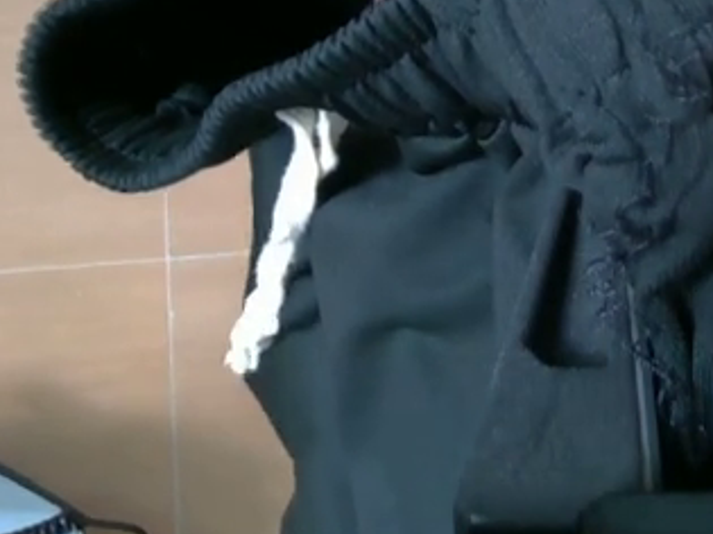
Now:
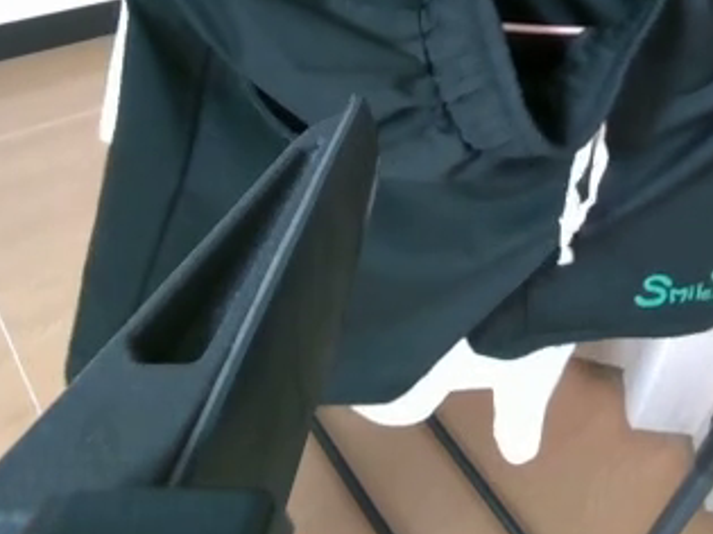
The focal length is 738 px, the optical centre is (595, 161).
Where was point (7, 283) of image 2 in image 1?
hidden
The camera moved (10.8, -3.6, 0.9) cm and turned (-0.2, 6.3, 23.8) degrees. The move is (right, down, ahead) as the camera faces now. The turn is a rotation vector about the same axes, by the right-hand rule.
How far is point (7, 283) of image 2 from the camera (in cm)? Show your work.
In image 1: hidden, so can't triangulate
Depth by eye: about 129.4 cm
